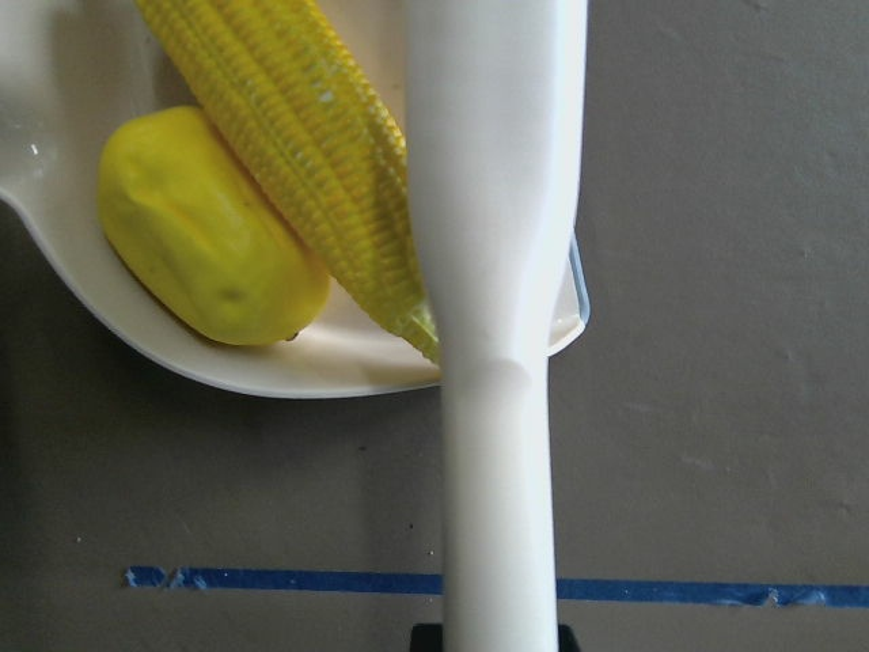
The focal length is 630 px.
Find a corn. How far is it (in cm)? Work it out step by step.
Pixel: (266, 67)
Edges: (267, 193), (387, 110)
Span in the image = sqrt((387 - 267)**2 + (193 - 110)**2) = 146 px
Actual span ~ 4.5 cm
Depth = focal length * actual span / span in the image = 630 * 4.5 / 146 = 19.4 cm
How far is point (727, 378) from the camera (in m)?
0.253
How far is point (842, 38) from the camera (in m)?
0.228
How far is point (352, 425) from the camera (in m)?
0.271
